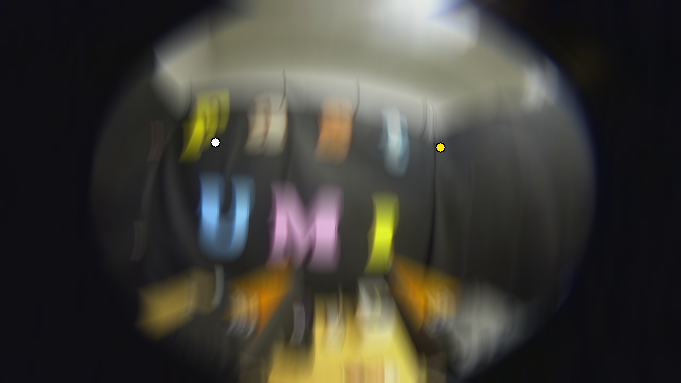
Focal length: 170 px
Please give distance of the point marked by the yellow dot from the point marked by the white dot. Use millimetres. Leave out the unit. 1518
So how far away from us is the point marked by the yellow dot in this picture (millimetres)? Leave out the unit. 1106
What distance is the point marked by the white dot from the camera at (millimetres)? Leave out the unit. 782
